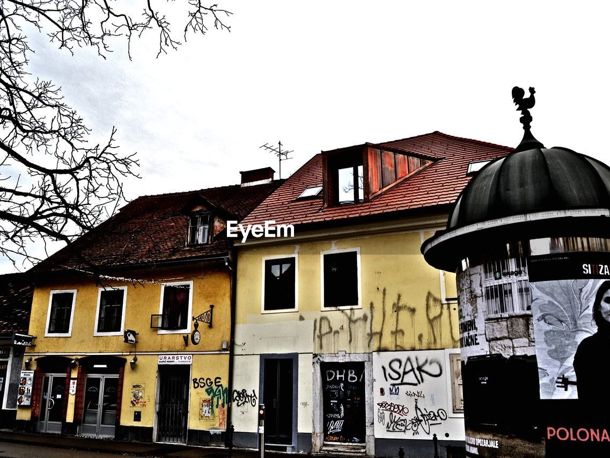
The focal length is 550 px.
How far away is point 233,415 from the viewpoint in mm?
16769

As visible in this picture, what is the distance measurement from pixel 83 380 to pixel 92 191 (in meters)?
15.9

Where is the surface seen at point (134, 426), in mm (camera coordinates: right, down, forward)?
(-5623, 6513, 18306)

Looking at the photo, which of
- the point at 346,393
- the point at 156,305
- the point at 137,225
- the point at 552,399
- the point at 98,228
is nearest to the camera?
the point at 552,399

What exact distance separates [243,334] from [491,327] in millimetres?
12281

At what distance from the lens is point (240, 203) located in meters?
22.9

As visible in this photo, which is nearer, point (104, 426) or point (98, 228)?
point (98, 228)

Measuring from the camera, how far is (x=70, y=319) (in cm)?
2073

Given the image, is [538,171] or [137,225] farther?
[137,225]

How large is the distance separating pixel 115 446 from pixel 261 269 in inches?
272

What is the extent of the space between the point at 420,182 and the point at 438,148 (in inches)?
147

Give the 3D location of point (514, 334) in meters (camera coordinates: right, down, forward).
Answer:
(2.14, 1.08, 5.57)

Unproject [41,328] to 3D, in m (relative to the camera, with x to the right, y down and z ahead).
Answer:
(-10.01, 3.78, 21.05)

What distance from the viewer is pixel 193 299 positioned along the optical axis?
60.4ft

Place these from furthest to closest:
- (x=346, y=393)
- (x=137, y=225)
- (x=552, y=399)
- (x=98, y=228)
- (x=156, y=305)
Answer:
(x=137, y=225) > (x=156, y=305) > (x=346, y=393) > (x=98, y=228) > (x=552, y=399)

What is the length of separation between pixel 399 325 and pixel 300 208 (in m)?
5.33

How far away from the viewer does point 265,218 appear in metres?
18.4

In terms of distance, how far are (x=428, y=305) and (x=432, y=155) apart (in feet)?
22.5

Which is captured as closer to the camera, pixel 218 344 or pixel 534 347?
pixel 534 347

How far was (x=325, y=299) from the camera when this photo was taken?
53.2 feet

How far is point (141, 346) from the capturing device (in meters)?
18.9

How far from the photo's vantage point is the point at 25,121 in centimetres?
605

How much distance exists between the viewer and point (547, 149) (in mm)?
6364
